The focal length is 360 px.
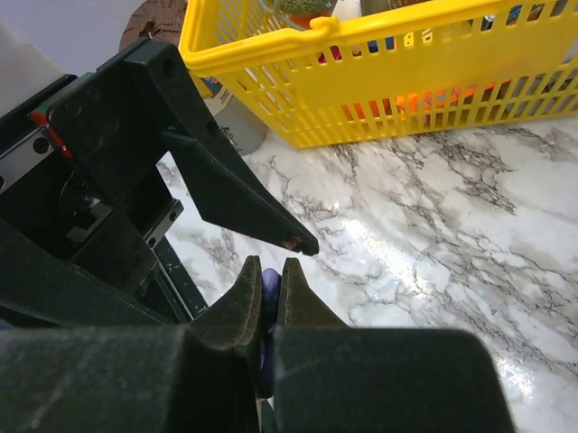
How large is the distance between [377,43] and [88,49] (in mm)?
475

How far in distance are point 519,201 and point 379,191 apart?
16.7 centimetres

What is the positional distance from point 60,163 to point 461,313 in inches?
16.16

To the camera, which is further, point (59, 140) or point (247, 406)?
point (59, 140)

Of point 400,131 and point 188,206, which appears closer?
point 400,131

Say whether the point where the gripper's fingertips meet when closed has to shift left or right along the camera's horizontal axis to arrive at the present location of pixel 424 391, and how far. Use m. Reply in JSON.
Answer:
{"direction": "right", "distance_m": 0.018}

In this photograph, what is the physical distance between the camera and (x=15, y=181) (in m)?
0.127

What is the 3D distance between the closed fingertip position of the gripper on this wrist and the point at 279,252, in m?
0.360

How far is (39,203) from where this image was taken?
0.140 meters

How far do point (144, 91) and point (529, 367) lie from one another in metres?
0.433

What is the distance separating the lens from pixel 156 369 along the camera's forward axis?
0.106 ft

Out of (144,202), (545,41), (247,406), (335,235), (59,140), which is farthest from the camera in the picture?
(335,235)

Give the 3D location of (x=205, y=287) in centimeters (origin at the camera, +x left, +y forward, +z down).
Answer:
(12.9, 53.2, 10.4)

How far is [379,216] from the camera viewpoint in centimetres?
47.4

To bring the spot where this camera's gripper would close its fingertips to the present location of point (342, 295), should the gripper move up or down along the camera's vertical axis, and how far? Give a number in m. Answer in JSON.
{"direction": "down", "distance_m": 0.080}

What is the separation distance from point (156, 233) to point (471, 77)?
0.340 metres

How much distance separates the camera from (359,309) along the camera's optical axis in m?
0.444

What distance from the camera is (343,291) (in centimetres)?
45.9

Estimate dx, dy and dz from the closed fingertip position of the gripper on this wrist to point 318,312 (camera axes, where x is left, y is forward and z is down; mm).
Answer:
(-13, -62, 4)

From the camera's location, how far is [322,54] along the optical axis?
0.353 m

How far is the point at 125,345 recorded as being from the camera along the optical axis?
0.033m

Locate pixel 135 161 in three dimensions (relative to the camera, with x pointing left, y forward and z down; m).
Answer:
(0.072, 0.162, -0.026)

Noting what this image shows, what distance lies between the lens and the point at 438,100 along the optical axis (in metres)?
0.405

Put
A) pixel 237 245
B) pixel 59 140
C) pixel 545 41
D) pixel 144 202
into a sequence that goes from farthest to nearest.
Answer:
pixel 237 245 → pixel 545 41 → pixel 144 202 → pixel 59 140

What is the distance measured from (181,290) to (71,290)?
17.62 inches

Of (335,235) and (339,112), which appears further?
(335,235)

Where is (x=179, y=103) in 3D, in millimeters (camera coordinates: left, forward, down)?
(49, 155, -51)
